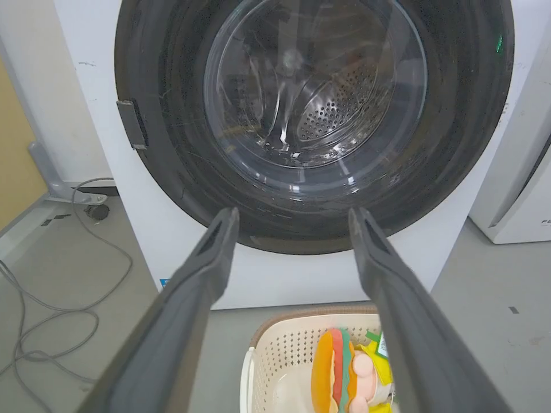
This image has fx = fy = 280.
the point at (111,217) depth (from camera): 1015 mm
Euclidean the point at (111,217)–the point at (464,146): 1061 mm
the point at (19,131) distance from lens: 874 mm
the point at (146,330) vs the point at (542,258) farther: the point at (542,258)
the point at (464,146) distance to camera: 373 mm
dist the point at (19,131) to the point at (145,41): 843 mm
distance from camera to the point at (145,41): 317 mm
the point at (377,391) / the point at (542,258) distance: 708 mm
